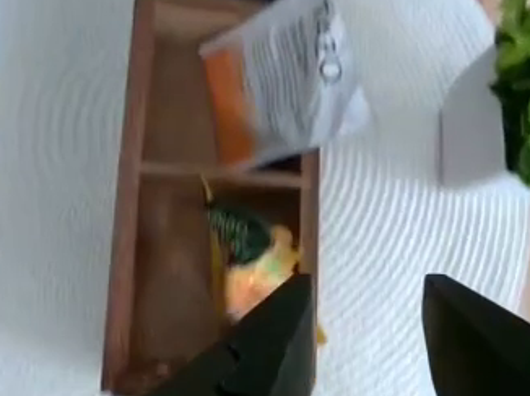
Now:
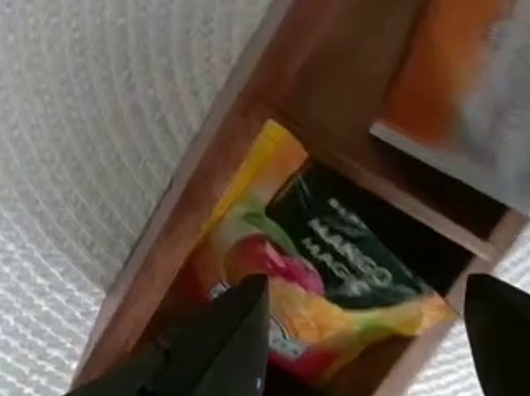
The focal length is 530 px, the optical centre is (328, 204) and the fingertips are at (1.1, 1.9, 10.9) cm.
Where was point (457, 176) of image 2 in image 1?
[271, 158]
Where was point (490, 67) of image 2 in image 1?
[253, 98]
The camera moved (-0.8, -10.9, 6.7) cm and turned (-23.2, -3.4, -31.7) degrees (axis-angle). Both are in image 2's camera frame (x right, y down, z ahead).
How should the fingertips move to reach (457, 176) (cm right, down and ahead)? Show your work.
In image 1: (271, 158)
Lens distortion: small
Corrected for the turn = (271, 158) rotated by (23.2, 3.4, 31.7) degrees = (397, -86)
Parallax in y = -86 - 176 = -262 px
Pixels from centre = -86 - 204 = -290 px
Depth = (focal length · move down - pixels from centre · move ahead) / parallax = (530 · (-10.9) - (-290) · 6.7) / (-262) = (-5777 - (-1943)) / (-262) = -3834 / (-262) = 14.6 cm
Right of the camera = (x - centre x) · depth / focal length = (457 - 328) · 14.6 / 530 = 3.6 cm
Down from the camera = (y - centre y) · depth / focal length = (176 - 204) · 14.6 / 530 = -0.8 cm
Offset = (right, down, depth) - fingertips = (3.6, -0.8, 14.6) - (1.1, 1.9, 10.9) = (2.5, -2.7, 3.7) cm
Is that point where the fingertips would close? no
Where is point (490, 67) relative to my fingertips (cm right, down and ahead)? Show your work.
In image 1: (253, 98)
Lens distortion: small
Corrected for the turn = (253, 98) rotated by (23.2, 3.4, 31.7) degrees = (418, -169)
Parallax in y = -169 - 67 = -236 px
Pixels from centre = -169 - 204 = -373 px
Depth = (focal length · move down - pixels from centre · move ahead) / parallax = (530 · (-10.9) - (-373) · 6.7) / (-236) = (-5777 - (-2499.1)) / (-236) = -3277.9 / (-236) = 13.9 cm
Right of the camera = (x - centre x) · depth / focal length = (490 - 328) · 13.9 / 530 = 4.2 cm
Down from the camera = (y - centre y) · depth / focal length = (67 - 204) · 13.9 / 530 = -3.6 cm
Offset = (right, down, depth) - fingertips = (4.2, -3.6, 13.9) - (1.1, 1.9, 10.9) = (3.1, -5.5, 3.0) cm
Is that point where the fingertips would close? no
